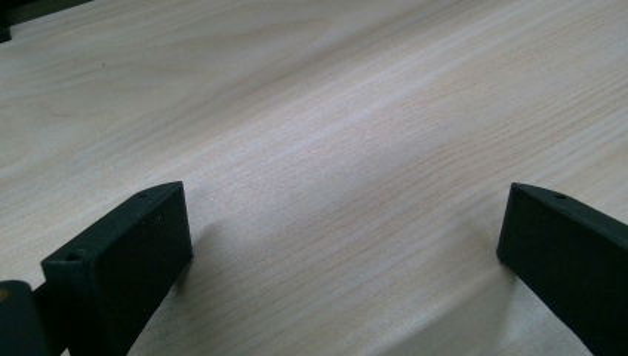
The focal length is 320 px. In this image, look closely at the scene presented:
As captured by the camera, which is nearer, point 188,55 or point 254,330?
point 254,330

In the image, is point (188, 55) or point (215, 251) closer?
point (215, 251)

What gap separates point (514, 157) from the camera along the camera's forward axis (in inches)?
5.68

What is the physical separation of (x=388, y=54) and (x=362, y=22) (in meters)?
0.03

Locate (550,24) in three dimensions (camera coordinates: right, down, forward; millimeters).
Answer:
(136, -89, 184)

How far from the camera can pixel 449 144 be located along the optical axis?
0.485 ft

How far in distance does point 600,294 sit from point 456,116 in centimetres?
10.4

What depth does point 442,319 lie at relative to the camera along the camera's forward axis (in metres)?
0.11

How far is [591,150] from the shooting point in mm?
146

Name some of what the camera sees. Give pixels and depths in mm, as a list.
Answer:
- pale wood-grain tabletop (333, 111): 157 mm

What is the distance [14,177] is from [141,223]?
11.1 cm

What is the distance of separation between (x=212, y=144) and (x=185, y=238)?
6.5 centimetres

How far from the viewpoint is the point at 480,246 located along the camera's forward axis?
0.12 meters

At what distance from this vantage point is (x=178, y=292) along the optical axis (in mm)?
97

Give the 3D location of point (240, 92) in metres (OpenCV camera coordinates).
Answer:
(-0.037, -0.044, 0.163)

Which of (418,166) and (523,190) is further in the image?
(418,166)

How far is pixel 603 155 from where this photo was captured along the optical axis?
14.4 centimetres

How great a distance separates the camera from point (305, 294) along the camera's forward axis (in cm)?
11.8
